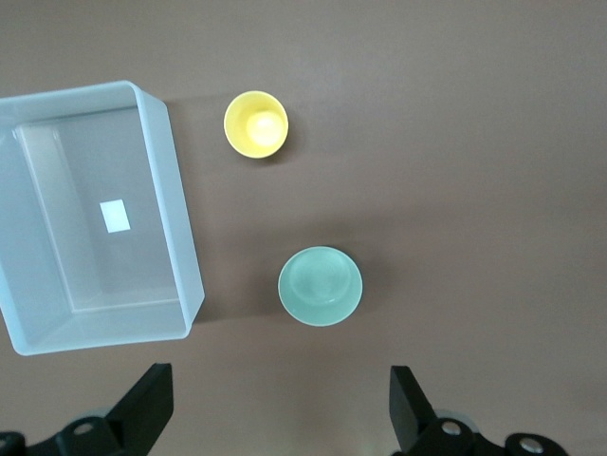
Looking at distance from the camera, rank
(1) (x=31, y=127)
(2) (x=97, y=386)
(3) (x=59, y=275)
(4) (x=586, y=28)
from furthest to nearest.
(2) (x=97, y=386), (3) (x=59, y=275), (1) (x=31, y=127), (4) (x=586, y=28)

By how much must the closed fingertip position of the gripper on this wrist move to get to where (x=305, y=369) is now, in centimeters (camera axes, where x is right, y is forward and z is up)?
(0.9, 44.4, -16.4)

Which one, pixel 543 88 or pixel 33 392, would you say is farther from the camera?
pixel 33 392

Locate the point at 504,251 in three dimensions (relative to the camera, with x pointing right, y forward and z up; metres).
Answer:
(0.298, 0.552, -0.029)

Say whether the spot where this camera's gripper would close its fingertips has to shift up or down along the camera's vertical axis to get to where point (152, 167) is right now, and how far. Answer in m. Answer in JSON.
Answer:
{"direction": "up", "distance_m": 0.139}

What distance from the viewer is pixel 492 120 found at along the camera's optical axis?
0.507 m

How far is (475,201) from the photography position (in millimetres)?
535

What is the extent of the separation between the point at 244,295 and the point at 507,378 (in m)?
0.455

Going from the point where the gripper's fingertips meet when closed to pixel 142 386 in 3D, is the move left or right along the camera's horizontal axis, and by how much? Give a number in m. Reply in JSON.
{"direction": "left", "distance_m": 0.047}

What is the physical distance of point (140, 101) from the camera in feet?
1.371

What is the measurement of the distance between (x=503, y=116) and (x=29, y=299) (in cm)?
70.9

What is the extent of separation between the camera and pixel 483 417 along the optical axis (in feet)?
2.044

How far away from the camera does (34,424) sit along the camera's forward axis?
2.113 feet

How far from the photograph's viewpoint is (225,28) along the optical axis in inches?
19.17

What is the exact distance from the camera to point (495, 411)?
620mm

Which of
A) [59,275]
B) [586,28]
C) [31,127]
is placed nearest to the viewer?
[586,28]

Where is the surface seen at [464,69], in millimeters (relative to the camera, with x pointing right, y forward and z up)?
(213, 493, 219)

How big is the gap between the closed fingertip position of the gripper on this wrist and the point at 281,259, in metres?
0.401

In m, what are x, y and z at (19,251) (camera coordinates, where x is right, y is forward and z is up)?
(-0.398, 0.506, -0.027)

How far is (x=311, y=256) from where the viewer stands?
0.562 metres

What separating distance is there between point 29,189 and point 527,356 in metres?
0.813

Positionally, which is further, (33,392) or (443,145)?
(33,392)

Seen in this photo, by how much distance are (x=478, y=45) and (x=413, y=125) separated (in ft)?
0.429

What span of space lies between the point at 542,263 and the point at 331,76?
419 millimetres

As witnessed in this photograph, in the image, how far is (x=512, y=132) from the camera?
0.511m

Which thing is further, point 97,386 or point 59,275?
point 97,386

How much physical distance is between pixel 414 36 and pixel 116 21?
0.399 metres
